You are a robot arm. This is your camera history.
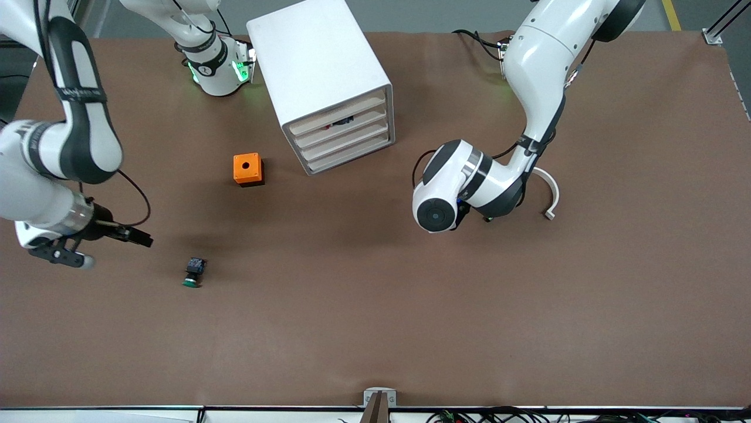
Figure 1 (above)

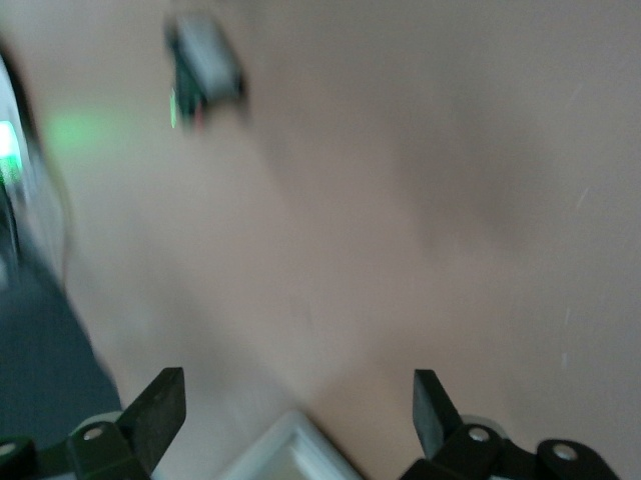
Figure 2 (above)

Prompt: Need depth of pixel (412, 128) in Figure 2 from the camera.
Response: 199mm.

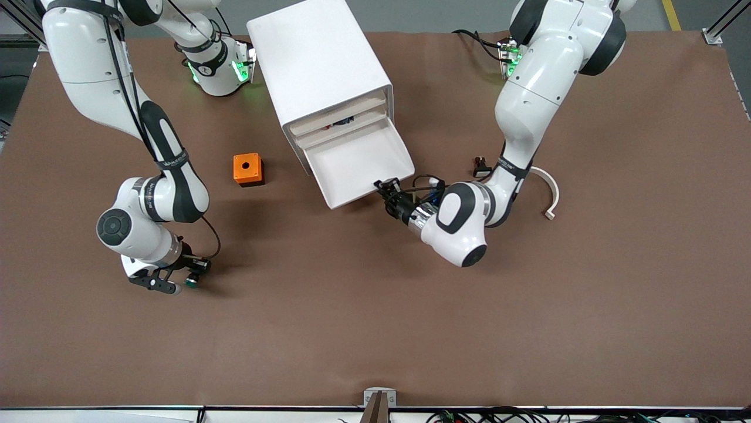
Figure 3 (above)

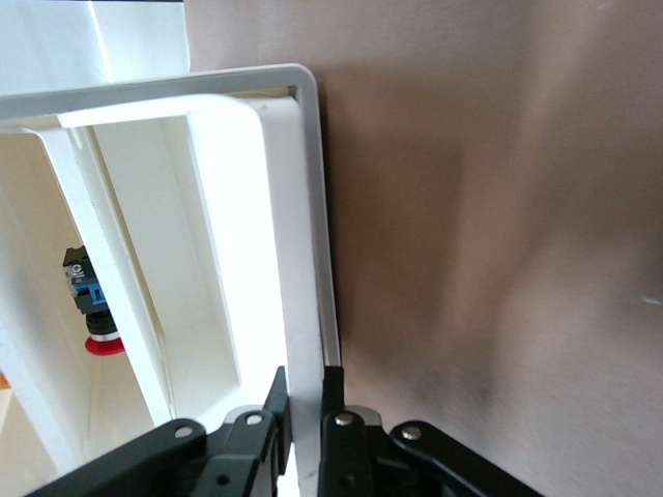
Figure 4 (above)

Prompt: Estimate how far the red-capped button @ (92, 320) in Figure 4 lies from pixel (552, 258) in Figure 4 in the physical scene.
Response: 290mm.

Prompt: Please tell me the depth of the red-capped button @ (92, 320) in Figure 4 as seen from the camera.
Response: 283mm.

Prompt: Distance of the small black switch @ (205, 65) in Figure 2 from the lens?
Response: 232mm.

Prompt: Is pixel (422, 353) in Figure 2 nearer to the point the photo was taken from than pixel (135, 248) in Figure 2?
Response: Yes.

